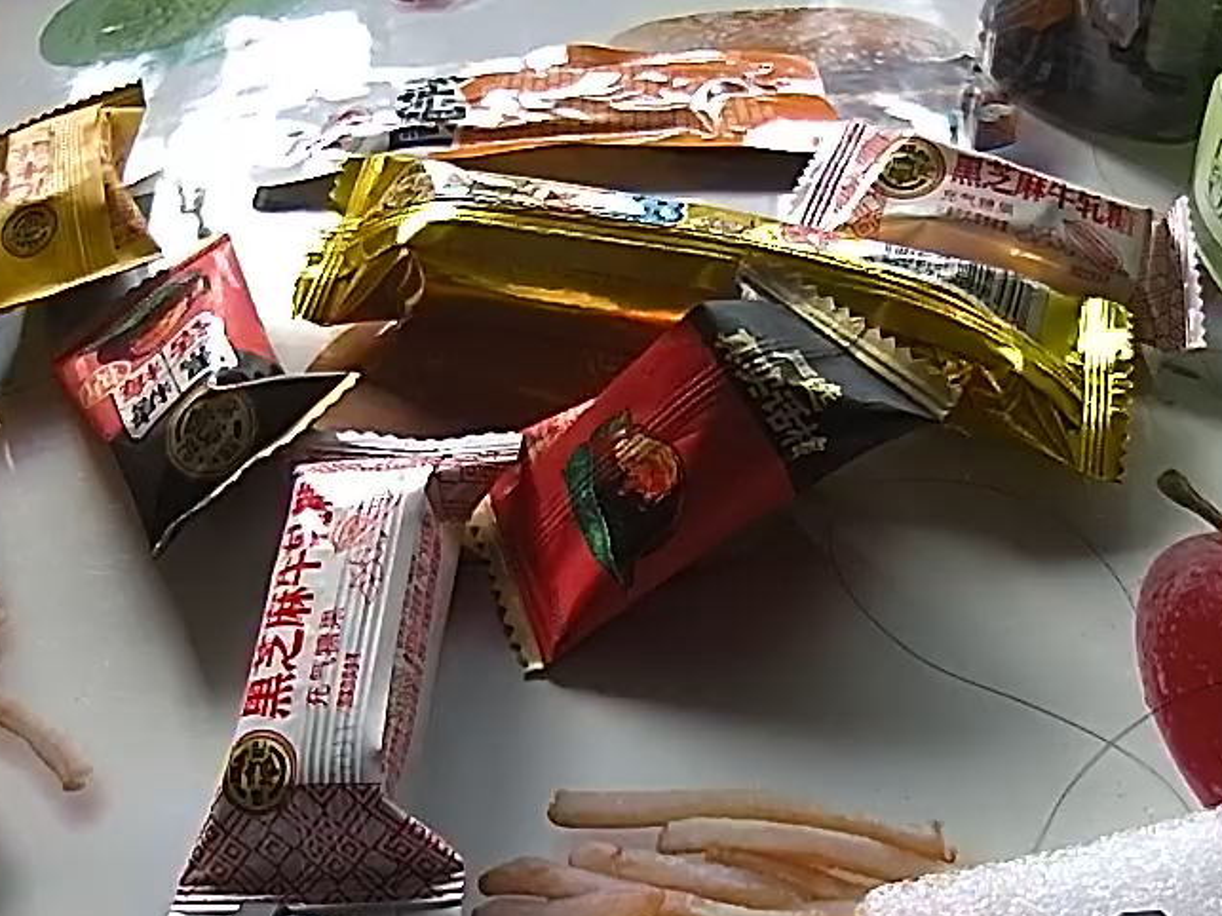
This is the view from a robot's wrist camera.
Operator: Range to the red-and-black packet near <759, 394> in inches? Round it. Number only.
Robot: 6
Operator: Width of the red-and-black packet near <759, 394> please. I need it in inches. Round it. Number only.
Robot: 1
